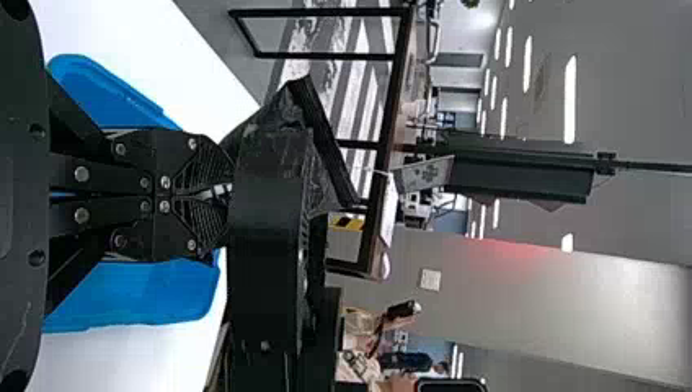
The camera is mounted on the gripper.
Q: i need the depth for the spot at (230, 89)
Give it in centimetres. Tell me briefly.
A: From where the picture was taken, the spot at (230, 89) is about 62.8 cm away.
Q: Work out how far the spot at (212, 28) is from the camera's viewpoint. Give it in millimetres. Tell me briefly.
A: The spot at (212, 28) is at a depth of 1702 mm.
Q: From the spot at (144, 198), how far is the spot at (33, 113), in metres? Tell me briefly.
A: The spot at (144, 198) and the spot at (33, 113) are 0.068 m apart.
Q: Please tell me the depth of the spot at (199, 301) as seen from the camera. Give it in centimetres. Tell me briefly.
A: The spot at (199, 301) has a depth from the camera of 50.2 cm.
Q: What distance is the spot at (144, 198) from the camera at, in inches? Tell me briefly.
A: The spot at (144, 198) lies at roughly 6.4 in from the camera.
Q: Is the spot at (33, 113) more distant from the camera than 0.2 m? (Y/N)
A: N
